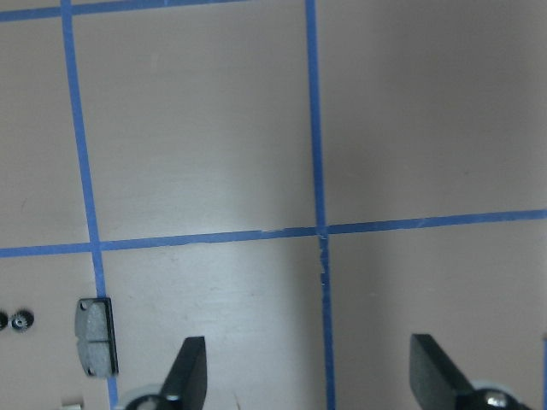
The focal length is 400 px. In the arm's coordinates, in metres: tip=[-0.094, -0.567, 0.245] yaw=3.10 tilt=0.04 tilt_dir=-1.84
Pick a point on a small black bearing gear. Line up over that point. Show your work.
Small black bearing gear: at (21, 320)
Spot straight below the gripper: (287, 243)
Gap right in the image ≈ -0.285 m
Gap up in the image ≈ -0.076 m
Image right, in the arm's axes = (cos(yaw), sin(yaw)) = (cos(3.10), sin(3.10)) = (-0.999, 0.042)
Image up, in the arm's axes = (-sin(yaw), cos(yaw)) = (-0.042, -0.999)
Move = gap right × image right + gap up × image up = -0.285 × (-0.999, 0.042) + (-0.076) × (-0.042, -0.999) = (0.288, 0.064) m
Goal = tip + move = (-0.094, -0.567) + (0.288, 0.064) = (0.194, -0.503) m
Length of the move = √(0.288² + 0.064²) = 0.295 m
Lined up before moving (within 0.02 m)? 0.295 ≥ 0.02, so no
